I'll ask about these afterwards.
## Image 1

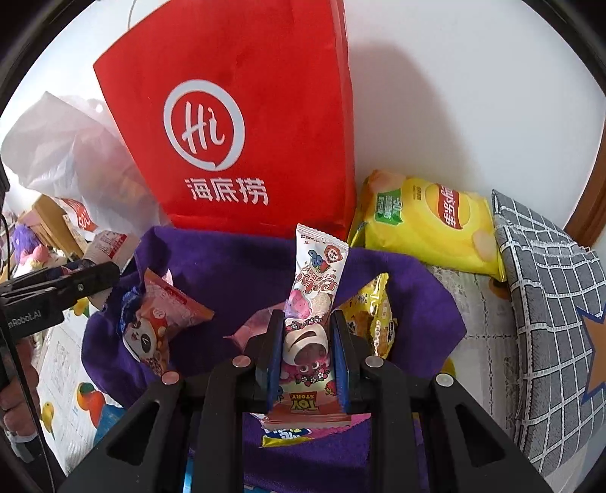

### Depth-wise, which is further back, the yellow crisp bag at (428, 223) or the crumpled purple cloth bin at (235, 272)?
The crumpled purple cloth bin

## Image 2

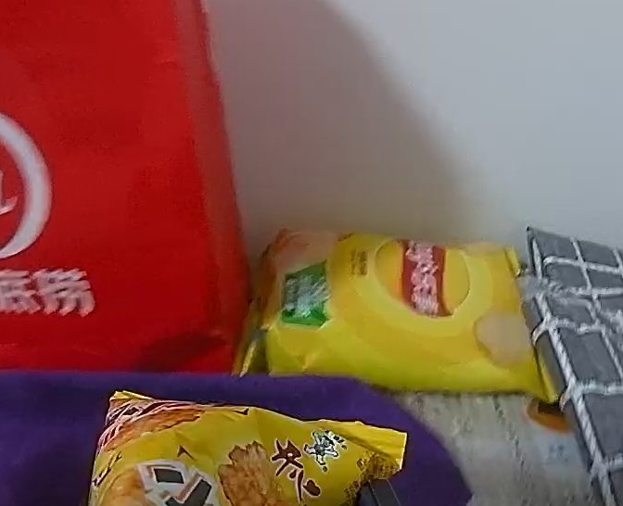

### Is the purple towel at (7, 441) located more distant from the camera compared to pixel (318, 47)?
No

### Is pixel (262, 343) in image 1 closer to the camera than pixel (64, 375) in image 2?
Yes

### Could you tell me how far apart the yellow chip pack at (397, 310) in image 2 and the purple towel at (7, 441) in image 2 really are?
9.3 in

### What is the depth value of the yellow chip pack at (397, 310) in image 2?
12.6 in

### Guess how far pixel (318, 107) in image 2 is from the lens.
14.0 in

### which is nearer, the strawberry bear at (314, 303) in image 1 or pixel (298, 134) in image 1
The strawberry bear at (314, 303) in image 1

